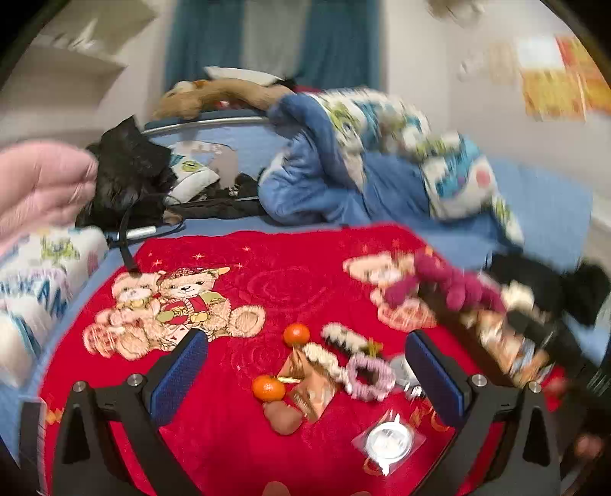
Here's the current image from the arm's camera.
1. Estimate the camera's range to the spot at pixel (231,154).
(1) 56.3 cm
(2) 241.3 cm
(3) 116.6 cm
3
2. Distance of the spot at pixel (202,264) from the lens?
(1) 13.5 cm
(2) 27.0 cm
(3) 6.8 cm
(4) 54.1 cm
4
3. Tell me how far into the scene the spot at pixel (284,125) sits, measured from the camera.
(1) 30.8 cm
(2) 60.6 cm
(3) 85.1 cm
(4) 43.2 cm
3
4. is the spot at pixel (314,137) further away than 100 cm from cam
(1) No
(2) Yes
1
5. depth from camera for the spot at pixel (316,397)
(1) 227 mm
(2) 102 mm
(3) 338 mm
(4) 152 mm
1
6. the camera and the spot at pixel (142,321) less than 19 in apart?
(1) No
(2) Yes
2
